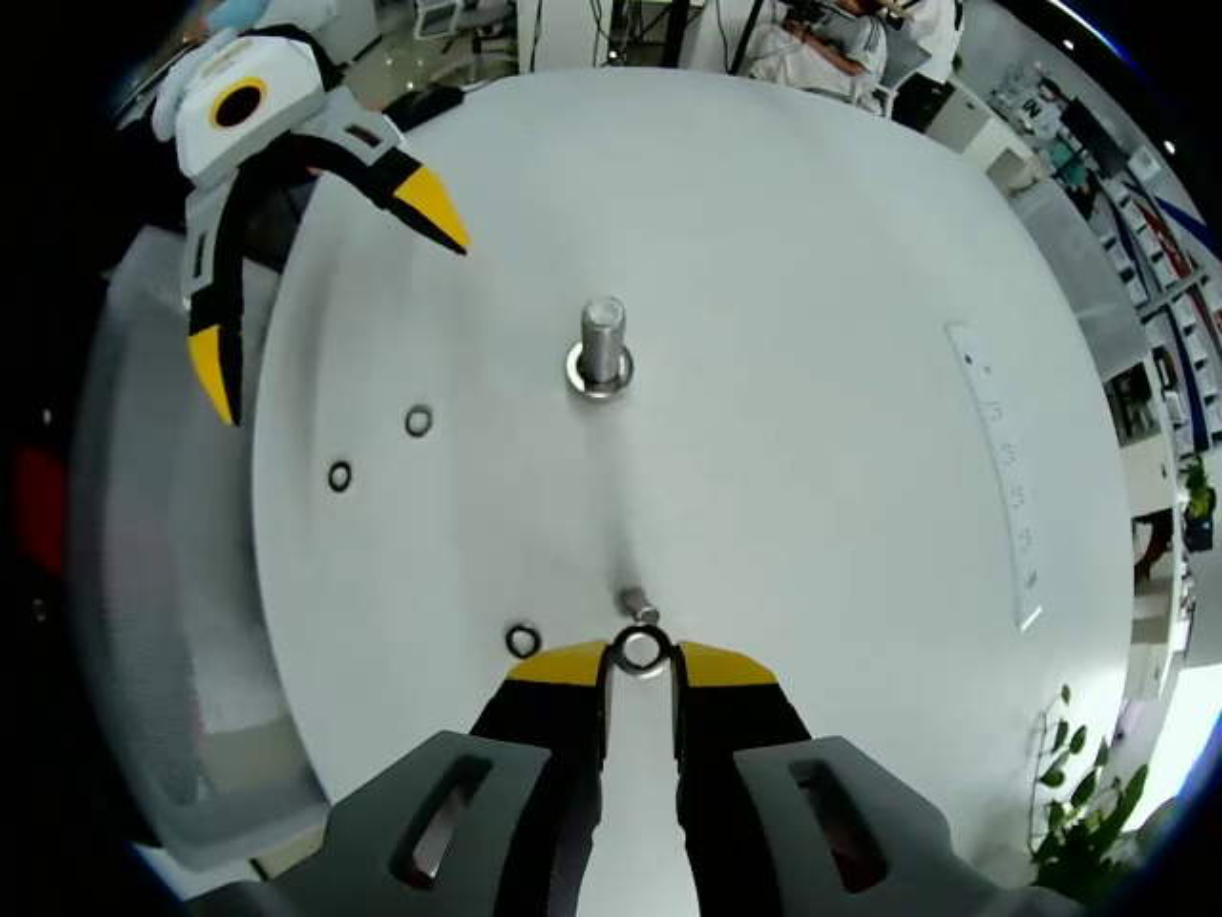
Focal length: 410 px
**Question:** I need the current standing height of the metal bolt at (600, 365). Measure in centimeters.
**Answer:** I'd say 6.6 cm.

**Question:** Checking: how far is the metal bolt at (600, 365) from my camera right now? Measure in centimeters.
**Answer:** About 18.9 cm from the camera.

